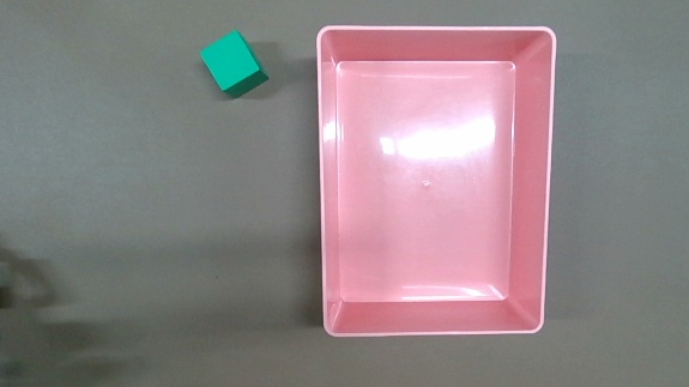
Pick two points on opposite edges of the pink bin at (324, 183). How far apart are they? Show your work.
True size ≈ 31.9 cm
Edge pixels: (436, 28), (436, 333)
Size in the image = 333 − 28 = 305 px
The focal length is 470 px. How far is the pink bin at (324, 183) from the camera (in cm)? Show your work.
Depth = focal length × true size / size in the image = 470 × 31.9 / 305 = 49.2 cm
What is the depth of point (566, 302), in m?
0.60
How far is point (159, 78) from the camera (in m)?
0.55
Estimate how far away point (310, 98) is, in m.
0.56
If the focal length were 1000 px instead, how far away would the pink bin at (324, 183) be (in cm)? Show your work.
Depth = focal length × true size / size in the image = 1000 × 31.9 / 305 = 104.6 cm
